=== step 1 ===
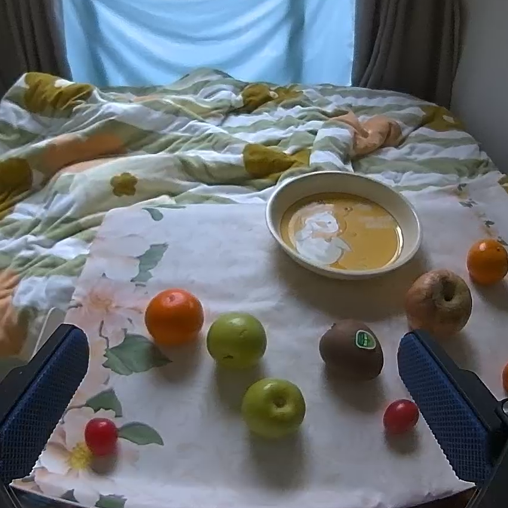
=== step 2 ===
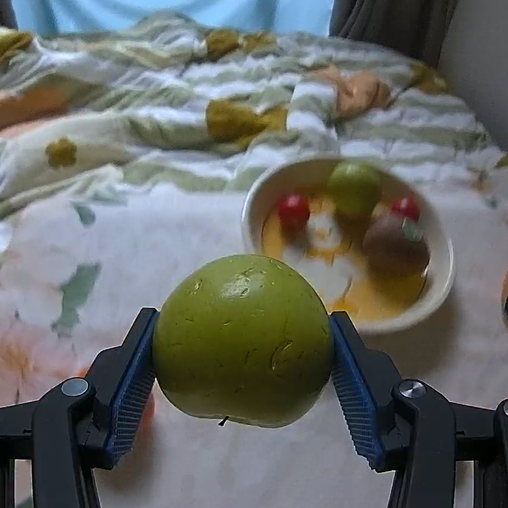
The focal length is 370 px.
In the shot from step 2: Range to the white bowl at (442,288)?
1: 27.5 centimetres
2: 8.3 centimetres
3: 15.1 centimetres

1

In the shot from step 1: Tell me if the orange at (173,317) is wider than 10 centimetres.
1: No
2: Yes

1

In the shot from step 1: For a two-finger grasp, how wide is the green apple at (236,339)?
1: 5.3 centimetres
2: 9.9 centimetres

1

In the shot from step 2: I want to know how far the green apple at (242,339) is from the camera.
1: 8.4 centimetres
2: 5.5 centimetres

1

